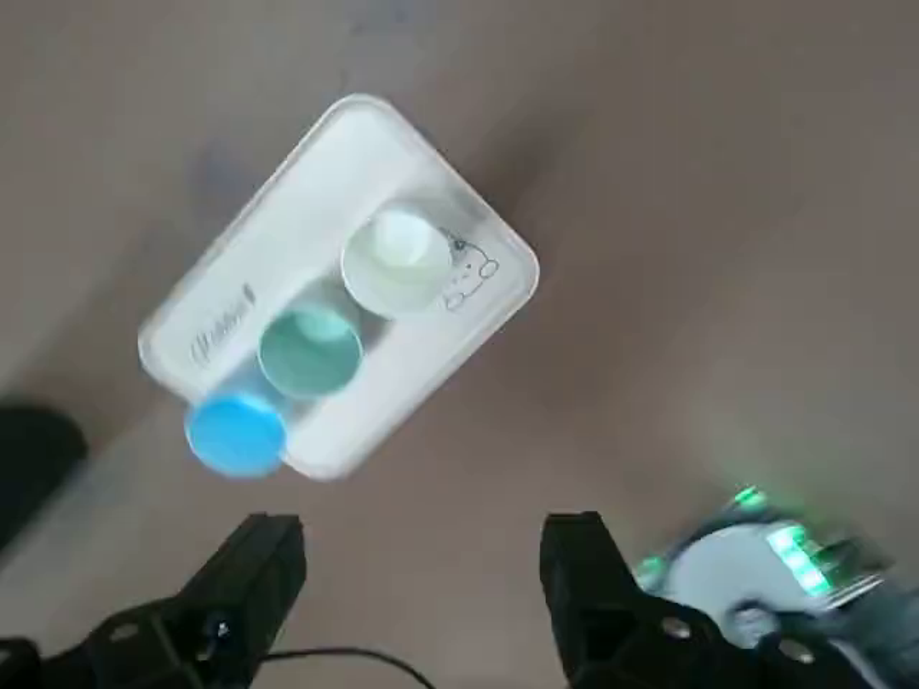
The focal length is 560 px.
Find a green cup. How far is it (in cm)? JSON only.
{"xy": [310, 350], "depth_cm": 44.9}
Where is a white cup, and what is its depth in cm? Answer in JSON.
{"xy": [397, 259], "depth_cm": 46.5}
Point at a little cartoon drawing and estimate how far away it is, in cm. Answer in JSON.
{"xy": [474, 264], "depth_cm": 47.6}
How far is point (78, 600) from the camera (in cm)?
59.7
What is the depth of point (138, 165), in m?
0.418
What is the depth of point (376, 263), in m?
0.461
